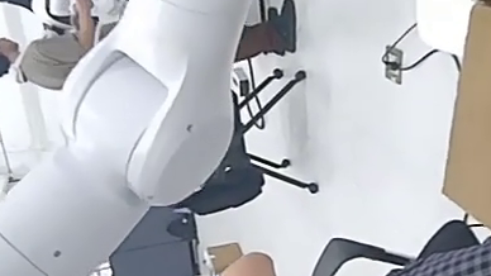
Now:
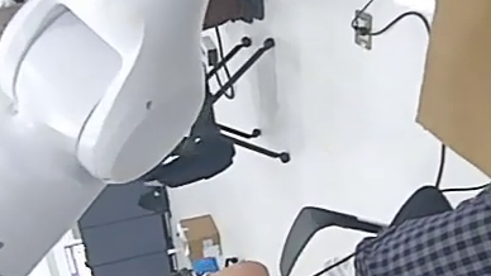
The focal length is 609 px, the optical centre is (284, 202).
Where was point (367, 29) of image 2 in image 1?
[397, 64]
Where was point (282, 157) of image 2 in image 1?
[311, 188]
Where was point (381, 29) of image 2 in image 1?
[411, 65]
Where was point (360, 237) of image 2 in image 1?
[387, 269]
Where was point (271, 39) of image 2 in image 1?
[302, 72]
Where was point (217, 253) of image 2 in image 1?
out of view
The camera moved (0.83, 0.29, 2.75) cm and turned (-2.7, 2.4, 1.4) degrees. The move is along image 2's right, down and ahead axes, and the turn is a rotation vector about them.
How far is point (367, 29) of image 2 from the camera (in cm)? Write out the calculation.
Match in image 1: (397, 64)
Lens distortion: small
Corrected for the turn = (397, 64) rotated by (2.7, -2.4, -1.4) degrees = (368, 32)
Shift in y = 32 - 29 = 3 px, too small to triangulate
Depth by eye ~ 203.0 cm
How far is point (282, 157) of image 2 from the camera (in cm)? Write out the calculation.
Match in image 1: (311, 188)
Lens distortion: small
Corrected for the turn = (311, 188) rotated by (2.7, -2.4, -1.4) degrees = (285, 159)
Shift in x = 285 - 282 = 3 px, too small to triangulate
Depth by eye ~ 288.3 cm
